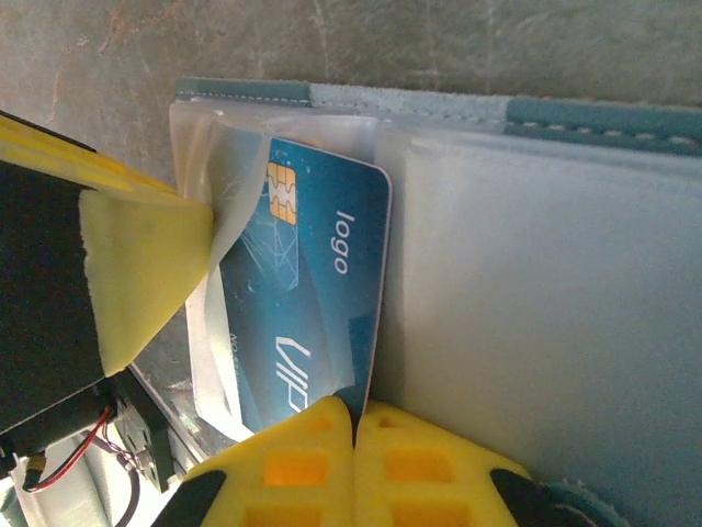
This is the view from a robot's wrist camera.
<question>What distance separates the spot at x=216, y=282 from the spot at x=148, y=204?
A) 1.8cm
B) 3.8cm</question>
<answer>B)</answer>
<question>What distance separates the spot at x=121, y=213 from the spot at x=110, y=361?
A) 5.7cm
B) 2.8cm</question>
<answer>B)</answer>
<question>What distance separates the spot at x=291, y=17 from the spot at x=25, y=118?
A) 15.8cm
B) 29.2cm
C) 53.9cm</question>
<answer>B)</answer>
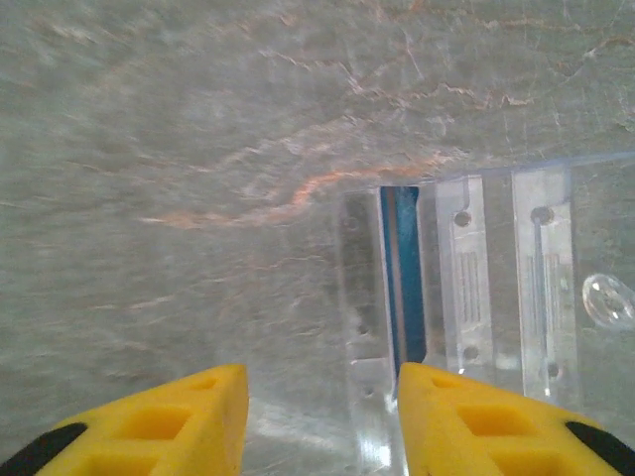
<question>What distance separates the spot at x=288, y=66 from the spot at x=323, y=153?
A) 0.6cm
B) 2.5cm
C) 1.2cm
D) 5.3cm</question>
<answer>D)</answer>
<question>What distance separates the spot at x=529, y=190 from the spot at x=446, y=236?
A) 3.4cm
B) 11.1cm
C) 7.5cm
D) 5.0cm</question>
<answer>D)</answer>
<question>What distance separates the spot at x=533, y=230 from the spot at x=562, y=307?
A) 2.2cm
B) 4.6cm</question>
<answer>B)</answer>
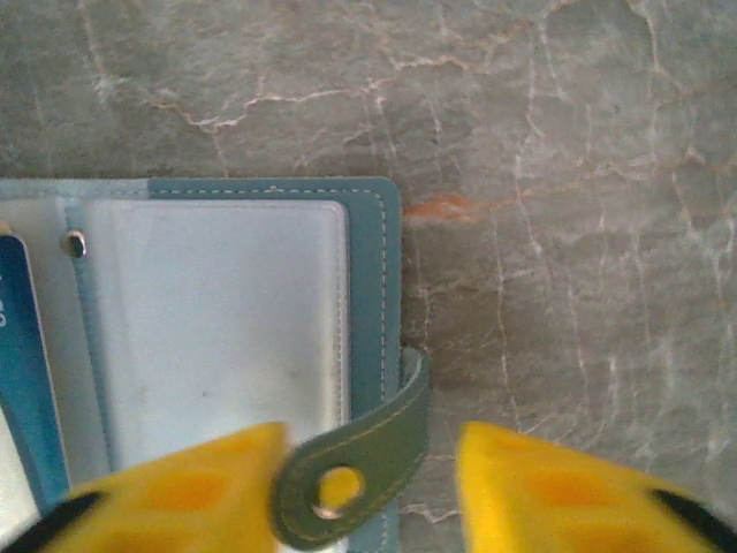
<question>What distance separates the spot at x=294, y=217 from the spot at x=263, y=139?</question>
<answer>1.9cm</answer>
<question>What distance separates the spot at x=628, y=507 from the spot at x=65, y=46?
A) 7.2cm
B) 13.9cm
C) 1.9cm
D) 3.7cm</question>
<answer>B)</answer>
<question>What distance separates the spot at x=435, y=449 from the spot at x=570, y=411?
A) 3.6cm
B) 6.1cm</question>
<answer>A)</answer>
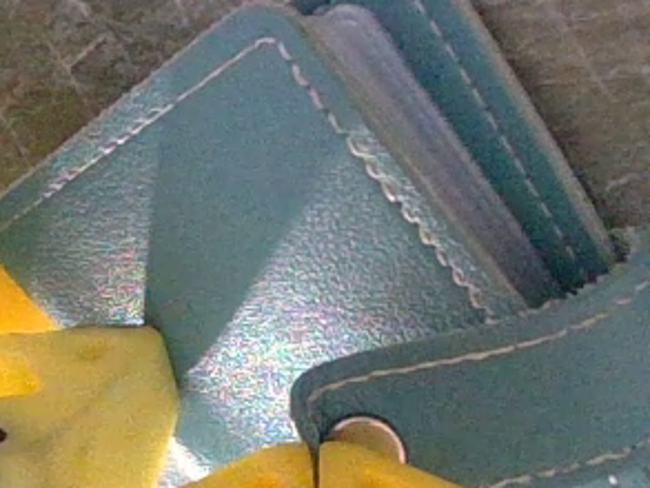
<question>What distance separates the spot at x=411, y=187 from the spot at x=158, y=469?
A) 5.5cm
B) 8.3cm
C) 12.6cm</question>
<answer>A)</answer>
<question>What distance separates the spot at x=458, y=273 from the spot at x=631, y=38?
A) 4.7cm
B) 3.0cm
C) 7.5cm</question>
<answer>B)</answer>
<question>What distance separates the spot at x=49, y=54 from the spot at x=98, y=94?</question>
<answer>0.9cm</answer>
